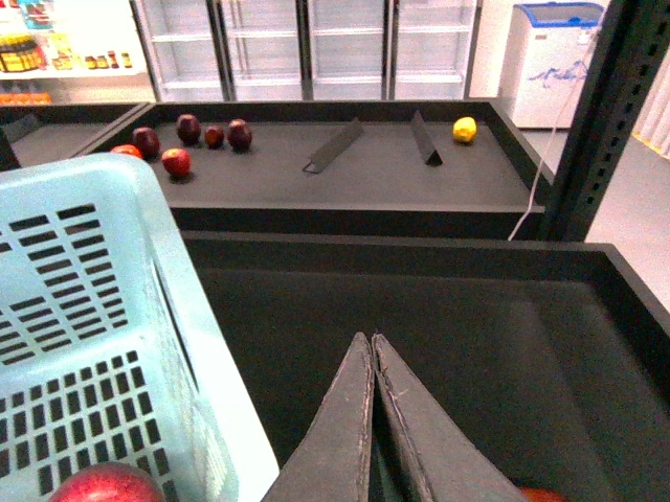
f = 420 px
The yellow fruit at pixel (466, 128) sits 1280 mm from the camera.
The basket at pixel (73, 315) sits 368 mm from the camera.
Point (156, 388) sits 382 mm from the camera.
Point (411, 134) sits 1374 mm from the camera.
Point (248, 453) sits 180 mm from the camera.
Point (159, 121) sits 1454 mm from the camera.
